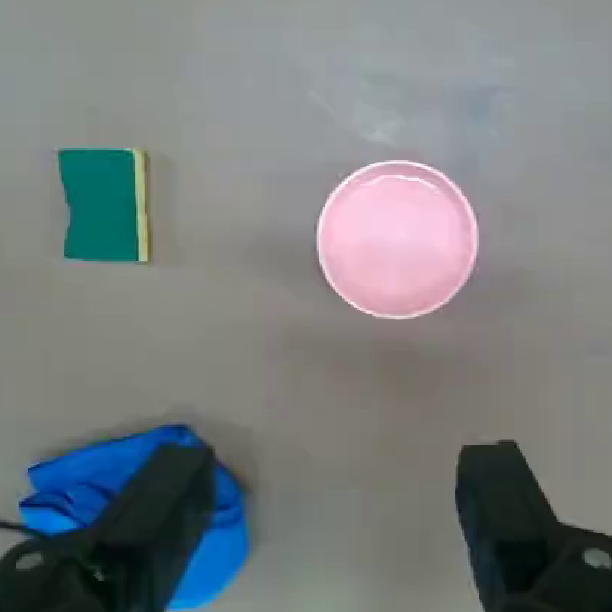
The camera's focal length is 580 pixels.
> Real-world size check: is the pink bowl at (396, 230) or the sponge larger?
the pink bowl
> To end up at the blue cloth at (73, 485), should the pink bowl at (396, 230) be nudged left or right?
left
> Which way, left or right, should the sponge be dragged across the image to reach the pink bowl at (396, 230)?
right
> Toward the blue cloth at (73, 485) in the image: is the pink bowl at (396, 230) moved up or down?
down
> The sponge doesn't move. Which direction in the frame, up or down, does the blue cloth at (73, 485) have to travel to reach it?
up
